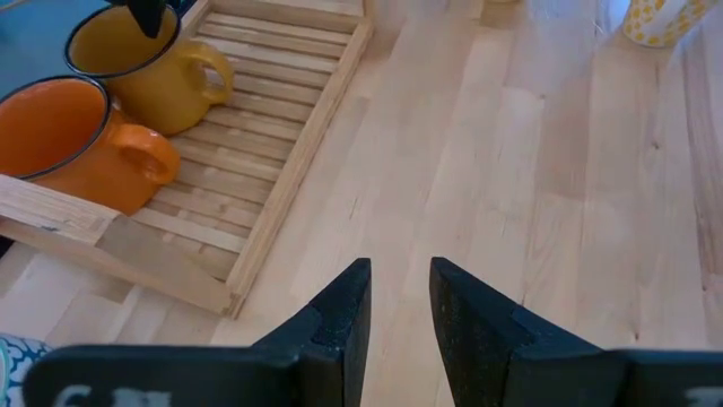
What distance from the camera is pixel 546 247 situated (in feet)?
1.059

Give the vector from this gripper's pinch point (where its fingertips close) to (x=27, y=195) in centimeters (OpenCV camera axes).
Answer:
(-17.5, -2.5, 6.7)

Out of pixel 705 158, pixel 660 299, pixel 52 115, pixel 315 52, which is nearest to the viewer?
pixel 660 299

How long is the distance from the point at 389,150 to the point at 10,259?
1.252 ft

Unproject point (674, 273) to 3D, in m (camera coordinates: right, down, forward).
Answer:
(0.262, 0.055, 0.306)

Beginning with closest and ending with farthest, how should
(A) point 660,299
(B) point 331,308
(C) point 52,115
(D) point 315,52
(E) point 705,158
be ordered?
(B) point 331,308 → (A) point 660,299 → (C) point 52,115 → (E) point 705,158 → (D) point 315,52

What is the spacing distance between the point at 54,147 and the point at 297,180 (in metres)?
0.223

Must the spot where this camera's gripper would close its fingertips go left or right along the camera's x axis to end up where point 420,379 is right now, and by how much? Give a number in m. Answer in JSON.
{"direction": "right", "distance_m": 0.033}

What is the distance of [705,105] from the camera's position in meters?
0.390

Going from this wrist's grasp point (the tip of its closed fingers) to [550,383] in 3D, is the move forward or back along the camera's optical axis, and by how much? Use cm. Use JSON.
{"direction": "back", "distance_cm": 6.2}

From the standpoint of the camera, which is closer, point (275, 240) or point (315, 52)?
point (275, 240)

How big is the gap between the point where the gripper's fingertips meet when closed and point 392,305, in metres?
0.207

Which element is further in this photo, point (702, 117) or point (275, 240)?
point (702, 117)

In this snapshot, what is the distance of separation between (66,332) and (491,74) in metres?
0.499

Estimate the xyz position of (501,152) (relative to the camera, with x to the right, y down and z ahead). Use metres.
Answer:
(0.140, -0.057, 0.375)

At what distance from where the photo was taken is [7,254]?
1.144 ft

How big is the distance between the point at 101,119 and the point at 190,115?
3.46 inches

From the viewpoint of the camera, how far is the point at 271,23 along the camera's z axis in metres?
0.492

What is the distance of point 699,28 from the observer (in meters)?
0.447

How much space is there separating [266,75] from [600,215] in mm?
390

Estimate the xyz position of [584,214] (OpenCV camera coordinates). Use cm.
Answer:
(20.3, 0.6, 33.6)

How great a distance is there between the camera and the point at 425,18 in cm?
48.5

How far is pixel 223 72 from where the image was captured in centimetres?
37.0

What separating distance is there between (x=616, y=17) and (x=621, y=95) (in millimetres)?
141

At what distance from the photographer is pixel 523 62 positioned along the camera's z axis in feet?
1.427

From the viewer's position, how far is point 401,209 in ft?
1.146
